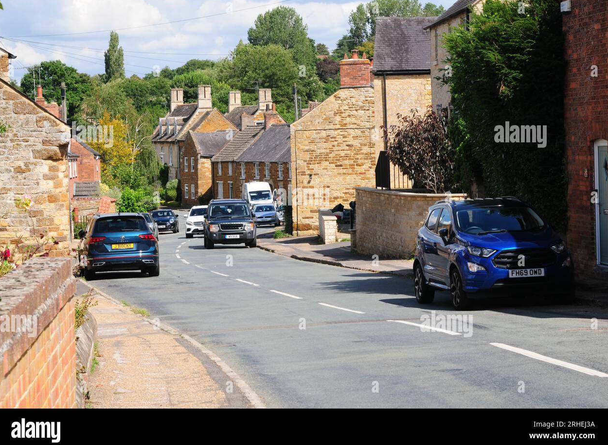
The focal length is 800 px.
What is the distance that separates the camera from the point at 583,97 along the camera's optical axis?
1633 centimetres

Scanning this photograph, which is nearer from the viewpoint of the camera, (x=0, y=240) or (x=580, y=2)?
(x=580, y=2)

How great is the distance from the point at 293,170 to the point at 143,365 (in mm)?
35000

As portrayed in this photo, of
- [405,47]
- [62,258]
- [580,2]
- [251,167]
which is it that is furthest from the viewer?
[251,167]

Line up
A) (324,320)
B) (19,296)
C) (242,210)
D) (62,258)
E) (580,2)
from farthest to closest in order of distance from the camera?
(242,210)
(580,2)
(324,320)
(62,258)
(19,296)

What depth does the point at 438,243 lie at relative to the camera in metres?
14.6

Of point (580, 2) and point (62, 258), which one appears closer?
point (62, 258)

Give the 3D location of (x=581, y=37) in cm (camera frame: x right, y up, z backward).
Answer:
(569, 380, -1641)

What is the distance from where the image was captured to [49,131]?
2052 centimetres

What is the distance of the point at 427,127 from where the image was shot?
26.7 metres

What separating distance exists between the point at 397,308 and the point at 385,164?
17602mm

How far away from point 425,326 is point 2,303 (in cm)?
840

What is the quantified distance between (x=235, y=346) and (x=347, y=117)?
111ft

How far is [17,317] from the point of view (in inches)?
173

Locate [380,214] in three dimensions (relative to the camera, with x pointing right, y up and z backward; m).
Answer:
(2.66, 0.26, -27.80)

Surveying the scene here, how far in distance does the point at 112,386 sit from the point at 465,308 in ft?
23.3

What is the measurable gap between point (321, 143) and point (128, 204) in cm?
1567

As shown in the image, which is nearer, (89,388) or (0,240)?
(89,388)

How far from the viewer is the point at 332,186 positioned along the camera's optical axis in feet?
146

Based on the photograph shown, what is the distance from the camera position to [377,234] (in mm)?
28160

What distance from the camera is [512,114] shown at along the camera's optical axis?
17266 mm

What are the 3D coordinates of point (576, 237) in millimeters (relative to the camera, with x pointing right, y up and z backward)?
(5774, -315, -16992)

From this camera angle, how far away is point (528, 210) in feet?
47.9
